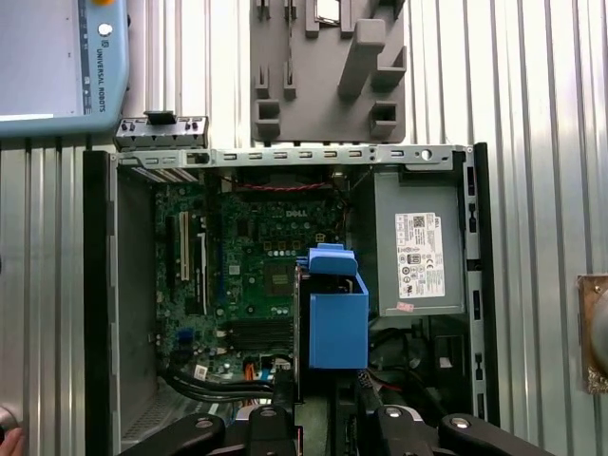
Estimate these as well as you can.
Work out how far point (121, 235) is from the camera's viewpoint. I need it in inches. 13.5in
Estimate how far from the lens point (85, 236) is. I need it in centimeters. 32.0cm
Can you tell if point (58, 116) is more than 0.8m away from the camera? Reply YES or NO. NO
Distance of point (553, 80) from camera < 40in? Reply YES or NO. YES
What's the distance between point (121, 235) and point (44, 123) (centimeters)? 24.2cm
